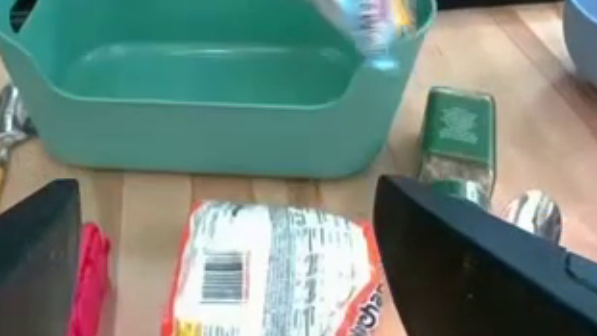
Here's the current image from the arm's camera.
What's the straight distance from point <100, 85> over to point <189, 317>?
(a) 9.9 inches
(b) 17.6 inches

a

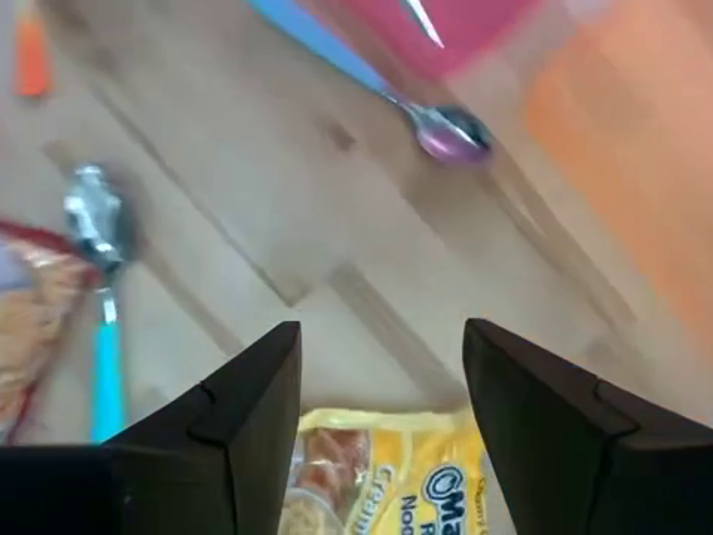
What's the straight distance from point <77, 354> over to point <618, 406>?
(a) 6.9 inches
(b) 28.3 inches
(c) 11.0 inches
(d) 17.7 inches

c

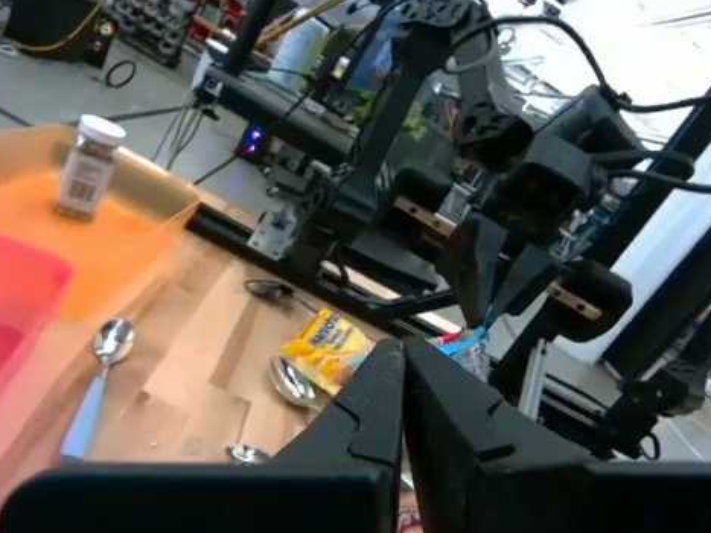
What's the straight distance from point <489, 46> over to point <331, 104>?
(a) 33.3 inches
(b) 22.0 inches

a

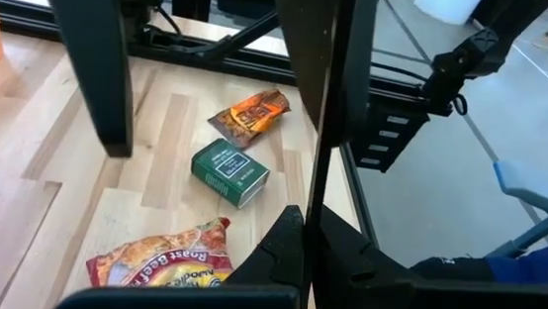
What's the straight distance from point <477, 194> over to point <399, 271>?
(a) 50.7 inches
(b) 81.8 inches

b

